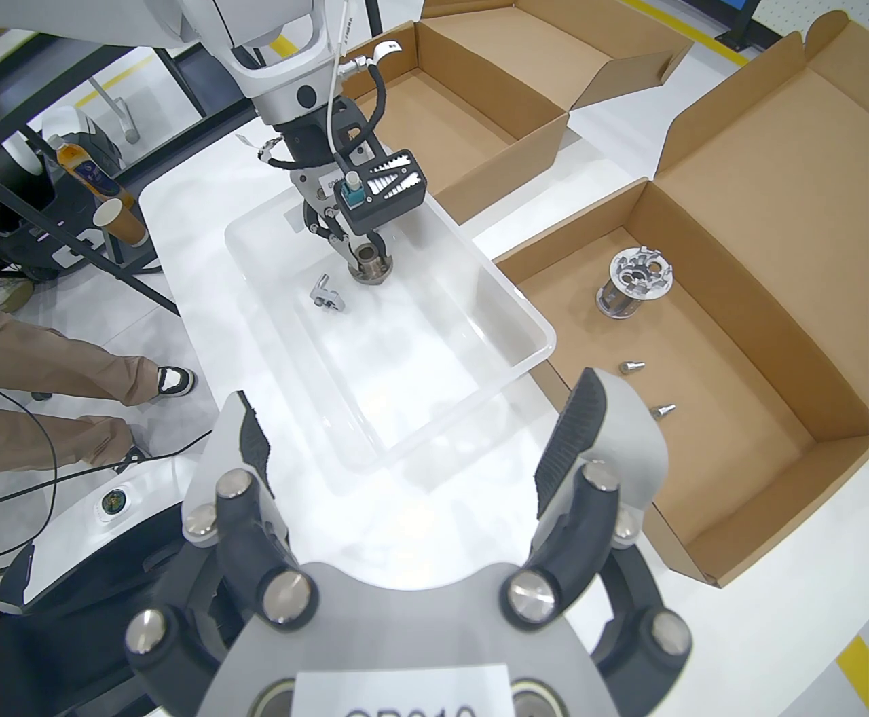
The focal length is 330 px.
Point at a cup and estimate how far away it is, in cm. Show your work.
Position in the image: (113, 217)
Opposite edges: (100, 205), (138, 246)
Size in the image = √((138 - 100)² + (246 - 205)²) = 56 px
True size ≈ 12.0 cm
Distance = focal length · true size / size in the image = 330 · 12.0 / 56 = 70.7 cm
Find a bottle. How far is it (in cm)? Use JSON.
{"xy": [85, 165], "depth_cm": 72.8}
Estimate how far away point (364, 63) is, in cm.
27.2
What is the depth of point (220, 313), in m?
0.410
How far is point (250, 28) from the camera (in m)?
0.205
